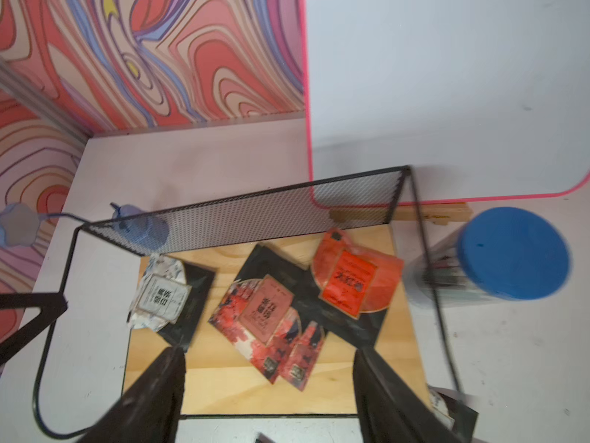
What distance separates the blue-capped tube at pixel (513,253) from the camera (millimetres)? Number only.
202

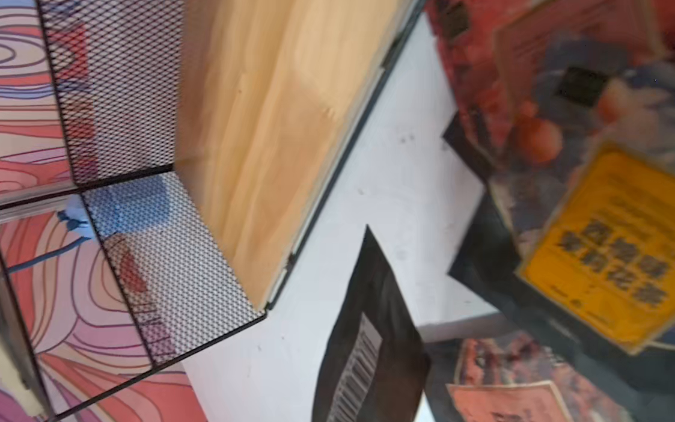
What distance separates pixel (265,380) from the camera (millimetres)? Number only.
379

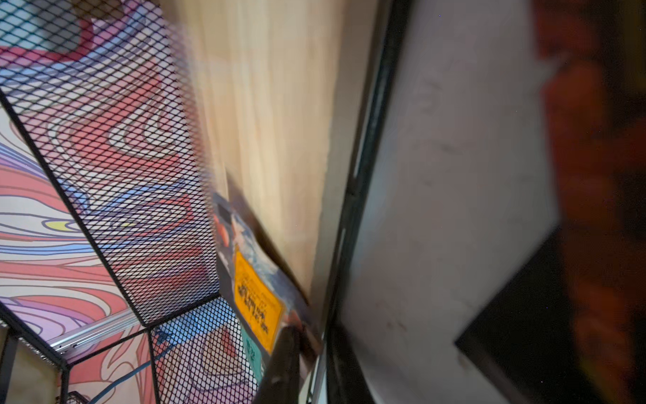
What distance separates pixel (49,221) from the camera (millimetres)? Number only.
425

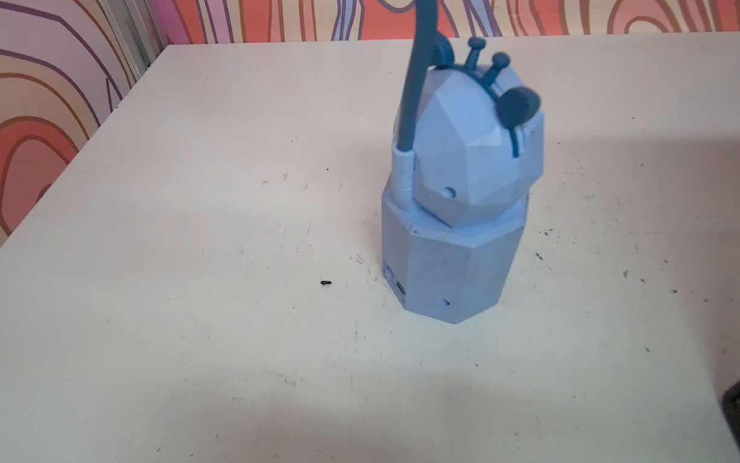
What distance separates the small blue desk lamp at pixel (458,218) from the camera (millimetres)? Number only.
148

